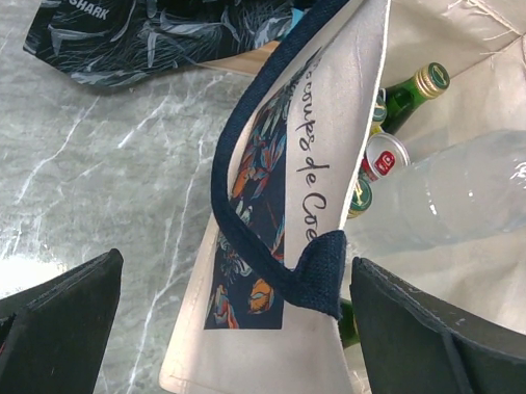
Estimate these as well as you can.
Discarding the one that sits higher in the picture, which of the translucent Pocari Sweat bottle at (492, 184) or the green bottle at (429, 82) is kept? the translucent Pocari Sweat bottle
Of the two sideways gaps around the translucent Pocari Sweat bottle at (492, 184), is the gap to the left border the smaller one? no
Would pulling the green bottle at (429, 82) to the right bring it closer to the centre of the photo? no
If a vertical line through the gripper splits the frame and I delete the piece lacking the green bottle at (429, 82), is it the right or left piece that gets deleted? left
